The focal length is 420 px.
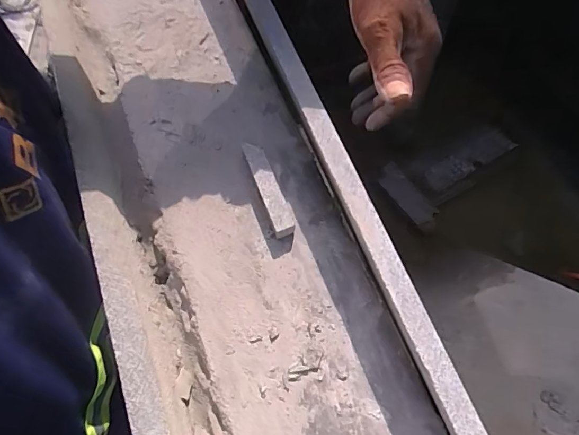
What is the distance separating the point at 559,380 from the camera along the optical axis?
86.5 centimetres

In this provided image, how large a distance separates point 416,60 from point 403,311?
0.192 metres

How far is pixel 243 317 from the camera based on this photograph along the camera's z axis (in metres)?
0.348

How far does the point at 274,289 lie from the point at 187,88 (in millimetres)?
228

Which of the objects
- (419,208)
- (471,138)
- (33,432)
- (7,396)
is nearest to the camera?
(7,396)

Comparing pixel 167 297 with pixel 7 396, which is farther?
pixel 167 297

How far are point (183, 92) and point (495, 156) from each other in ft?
4.994

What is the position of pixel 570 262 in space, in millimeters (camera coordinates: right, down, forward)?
(1008, 163, 1539)

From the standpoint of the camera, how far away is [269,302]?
0.353m

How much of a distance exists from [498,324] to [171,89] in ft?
3.306

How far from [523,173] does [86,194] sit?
1680mm

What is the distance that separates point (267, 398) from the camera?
0.326m

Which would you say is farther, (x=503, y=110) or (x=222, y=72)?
(x=503, y=110)

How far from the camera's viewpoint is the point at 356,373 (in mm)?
333

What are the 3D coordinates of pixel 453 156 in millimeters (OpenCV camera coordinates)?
(656, -243, 1699)

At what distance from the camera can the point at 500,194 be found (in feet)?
5.475

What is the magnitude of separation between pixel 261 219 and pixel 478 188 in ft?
4.815

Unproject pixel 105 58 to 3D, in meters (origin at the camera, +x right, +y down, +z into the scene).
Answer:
(-0.207, -0.179, 0.459)

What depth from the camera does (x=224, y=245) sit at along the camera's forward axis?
371 millimetres

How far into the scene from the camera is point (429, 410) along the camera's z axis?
12.75 inches

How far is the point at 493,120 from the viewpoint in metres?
1.637

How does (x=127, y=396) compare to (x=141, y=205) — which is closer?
(x=127, y=396)

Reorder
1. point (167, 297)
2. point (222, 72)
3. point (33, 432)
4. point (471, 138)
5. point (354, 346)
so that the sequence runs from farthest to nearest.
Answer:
point (471, 138) > point (222, 72) > point (167, 297) > point (354, 346) > point (33, 432)
